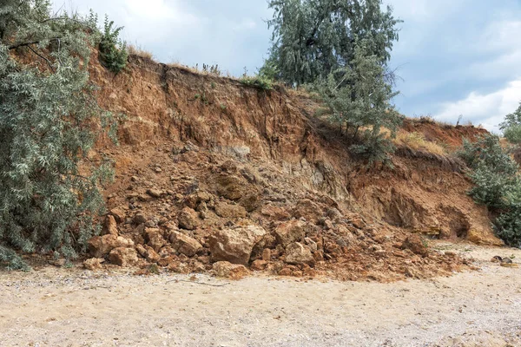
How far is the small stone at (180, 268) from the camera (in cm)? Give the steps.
Edge pixels: (168, 266), (190, 270)
Physical size ≈ 39.9 cm
Size in the image = √((190 − 168)² + (270 − 266)²) = 22 px
Focal length ≈ 400 px
Depth = focal length × physical size ÷ size in the image = 400 × 39.9 ÷ 22 = 725.5 cm
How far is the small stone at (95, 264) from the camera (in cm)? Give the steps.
Edge pixels: (83, 266), (105, 260)
Physical size ≈ 39.5 cm
Size in the image = √((105 − 83)² + (266 − 260)²) = 23 px
Depth = focal length × physical size ÷ size in the image = 400 × 39.5 ÷ 23 = 687.0 cm
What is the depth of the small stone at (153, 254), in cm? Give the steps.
Edge pixels: (146, 246), (159, 259)
Physical size ≈ 35.4 cm
Size in the image = √((159 − 146)² + (259 − 246)²) = 18 px
Depth = focal length × physical size ÷ size in the image = 400 × 35.4 ÷ 18 = 786.7 cm
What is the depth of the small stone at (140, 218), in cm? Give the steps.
Edge pixels: (132, 219), (147, 219)
Physical size ≈ 31.0 cm
Size in the image = 147 − 132 = 15 px
Depth = focal length × physical size ÷ size in the image = 400 × 31.0 ÷ 15 = 826.7 cm
